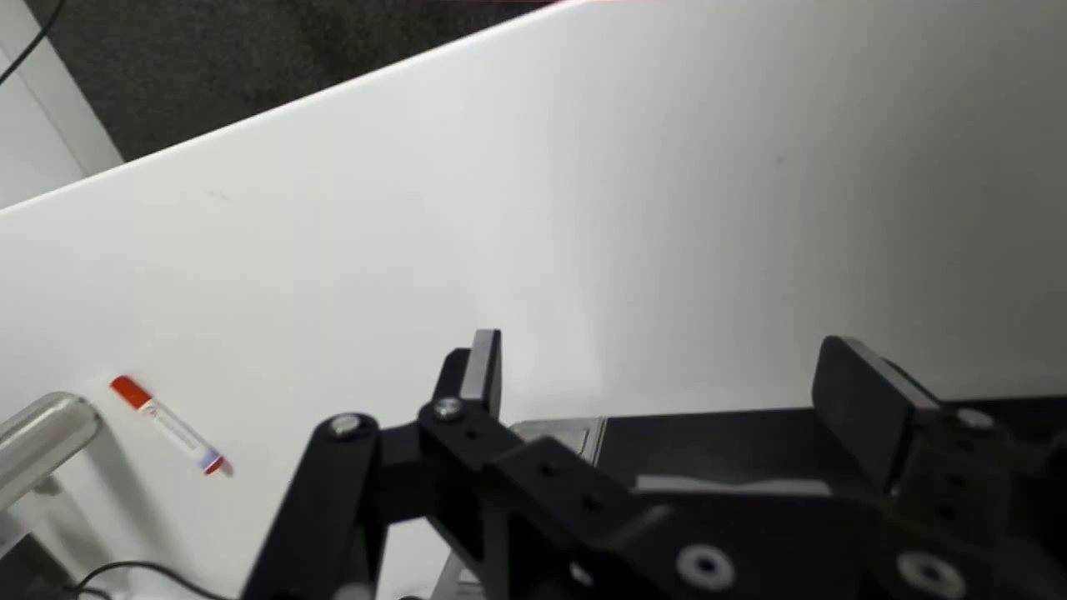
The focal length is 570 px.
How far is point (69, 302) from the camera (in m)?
0.57
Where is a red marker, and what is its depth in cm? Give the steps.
Position in the image: (170, 425)
Endpoints: (119, 377), (217, 469)
Apparent size = √((217 - 119)² + (469 - 377)²) = 134 px
True size ≈ 14.0 cm
Depth = focal length × true size / apparent size = 570 × 14.0 / 134 = 59.6 cm
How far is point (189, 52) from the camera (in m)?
1.44
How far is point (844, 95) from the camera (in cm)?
28.9
